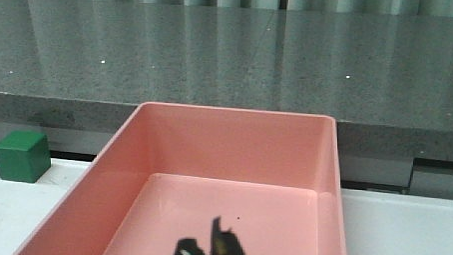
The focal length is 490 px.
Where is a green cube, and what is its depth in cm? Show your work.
Position in the image: (21, 153)
Edge pixels: (22, 131), (22, 181)
Span in the image = 181 - 131 = 50 px
Physical span ≈ 6.7 cm
Distance from the camera = focal length * physical span / span in the image = 490 * 6.7 / 50 = 65.7 cm
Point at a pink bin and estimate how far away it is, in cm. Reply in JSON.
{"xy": [181, 166], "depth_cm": 63.8}
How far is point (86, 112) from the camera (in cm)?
65.2
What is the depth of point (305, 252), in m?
0.513
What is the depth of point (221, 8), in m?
1.160
